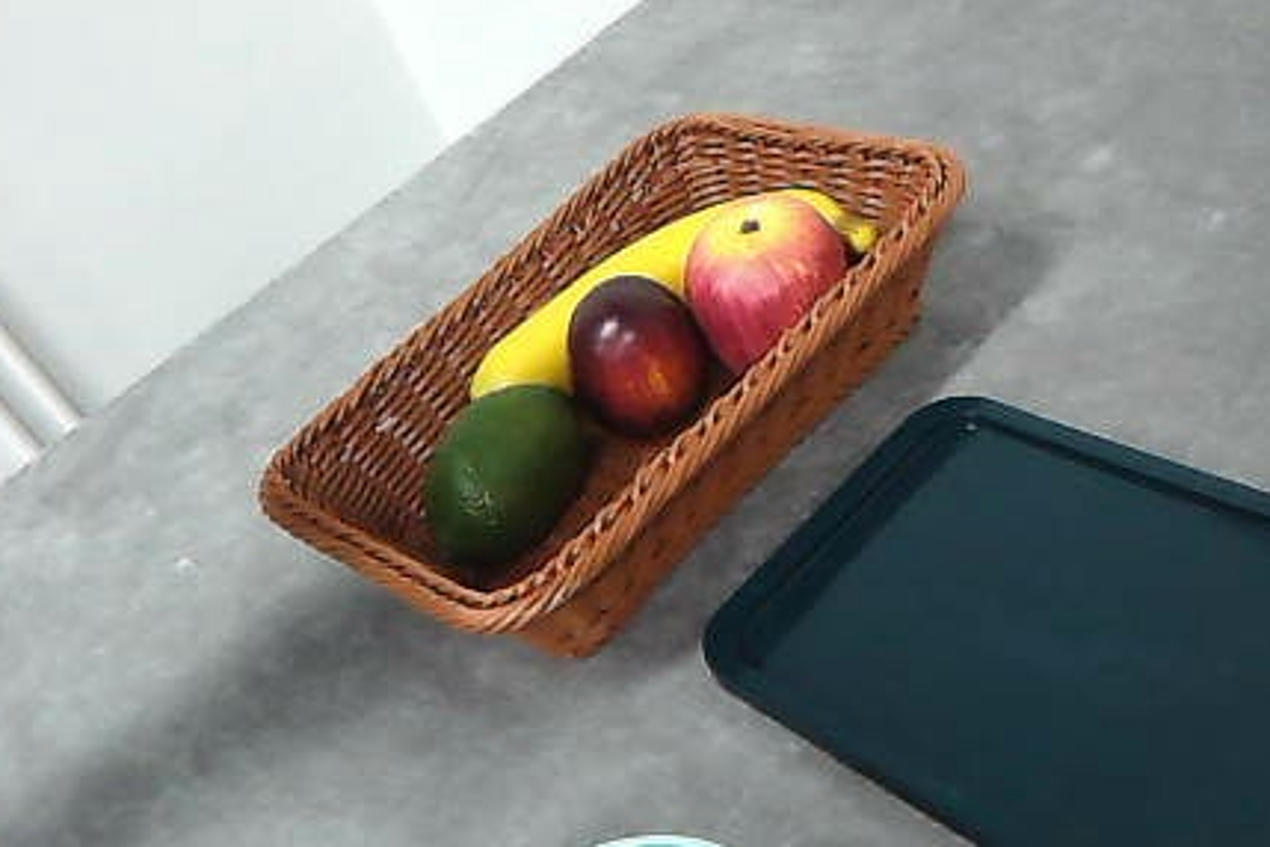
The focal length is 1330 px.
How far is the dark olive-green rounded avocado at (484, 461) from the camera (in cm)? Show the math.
True size ≈ 6.0 cm
Edges: (444, 430), (558, 519)
Apparent size = √((558 − 444)² + (519 − 430)²) = 145 px
Distance from the camera = focal length × true size / apparent size = 1330 × 6.0 / 145 = 55.0 cm
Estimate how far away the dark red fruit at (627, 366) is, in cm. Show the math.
True size ≈ 5.8 cm
Edges: (589, 405), (685, 309)
Apparent size = √((685 − 589)² + (405 − 309)²) = 136 px
Distance from the camera = focal length × true size / apparent size = 1330 × 5.8 / 136 = 56.7 cm
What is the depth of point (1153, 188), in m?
0.61
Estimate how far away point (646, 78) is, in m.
0.86
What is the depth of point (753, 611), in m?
0.51
